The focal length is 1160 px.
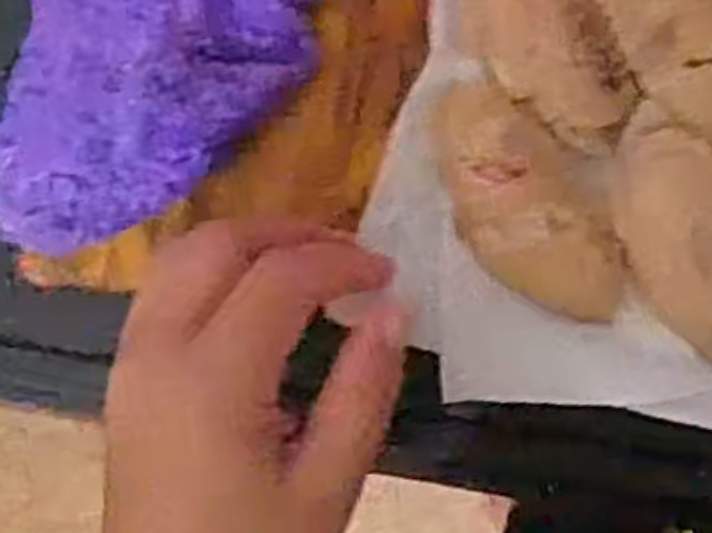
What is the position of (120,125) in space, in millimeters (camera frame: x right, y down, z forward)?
(-74, -44, 364)

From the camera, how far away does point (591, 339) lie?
34.8 cm

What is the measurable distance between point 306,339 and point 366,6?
5.00 inches

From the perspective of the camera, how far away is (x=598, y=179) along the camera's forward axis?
34.4cm

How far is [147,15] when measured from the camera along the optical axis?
14.39 inches

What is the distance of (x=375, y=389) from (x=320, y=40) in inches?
4.80

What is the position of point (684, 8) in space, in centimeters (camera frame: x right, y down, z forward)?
(9.6, -7.6, 33.7)

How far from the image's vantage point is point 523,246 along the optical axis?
0.343m

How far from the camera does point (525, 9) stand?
0.340m

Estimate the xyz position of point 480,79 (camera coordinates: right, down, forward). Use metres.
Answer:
(0.038, -0.057, 0.351)

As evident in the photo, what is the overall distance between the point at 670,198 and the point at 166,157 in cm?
15.2

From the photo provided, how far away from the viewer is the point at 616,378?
0.343 metres

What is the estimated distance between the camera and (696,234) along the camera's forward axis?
0.327 metres

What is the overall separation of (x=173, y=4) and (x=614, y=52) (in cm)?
13.7

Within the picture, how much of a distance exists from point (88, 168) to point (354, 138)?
8.5 centimetres

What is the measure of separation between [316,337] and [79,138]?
121 mm

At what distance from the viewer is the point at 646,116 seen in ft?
1.114

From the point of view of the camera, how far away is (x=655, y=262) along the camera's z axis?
0.339m
